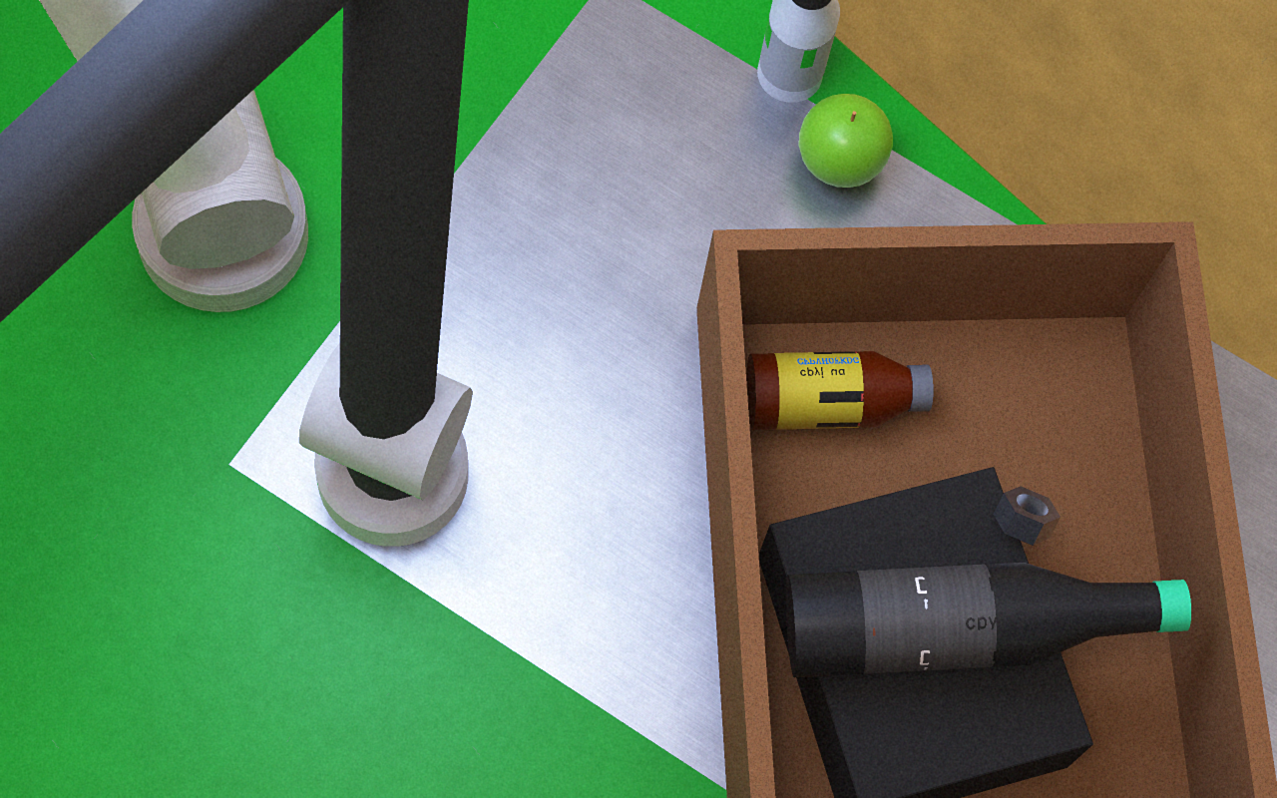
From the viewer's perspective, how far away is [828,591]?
4.321ft

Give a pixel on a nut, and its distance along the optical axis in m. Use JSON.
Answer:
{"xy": [1027, 516], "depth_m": 1.373}

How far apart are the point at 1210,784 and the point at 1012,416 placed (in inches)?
10.66

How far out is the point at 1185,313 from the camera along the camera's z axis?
1.40m

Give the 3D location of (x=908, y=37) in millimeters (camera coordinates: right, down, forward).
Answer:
(255, -342, 2170)

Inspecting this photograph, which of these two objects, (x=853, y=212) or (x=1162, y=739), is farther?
(x=853, y=212)

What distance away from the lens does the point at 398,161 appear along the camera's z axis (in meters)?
1.08

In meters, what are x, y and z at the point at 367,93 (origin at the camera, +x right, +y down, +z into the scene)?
(-0.123, -0.139, 1.039)

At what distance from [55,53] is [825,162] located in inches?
20.70

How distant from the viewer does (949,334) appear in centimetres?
151.6

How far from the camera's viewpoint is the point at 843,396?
56.94 inches

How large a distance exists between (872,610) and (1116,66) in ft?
2.62

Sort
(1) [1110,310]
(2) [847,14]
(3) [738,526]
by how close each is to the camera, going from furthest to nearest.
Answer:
(2) [847,14]
(1) [1110,310]
(3) [738,526]

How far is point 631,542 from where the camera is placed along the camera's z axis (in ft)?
4.77

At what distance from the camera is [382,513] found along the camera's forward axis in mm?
1414

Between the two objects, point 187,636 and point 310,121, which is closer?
point 187,636

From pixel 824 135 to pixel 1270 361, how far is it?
74.1cm

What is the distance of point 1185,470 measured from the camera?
1.41m
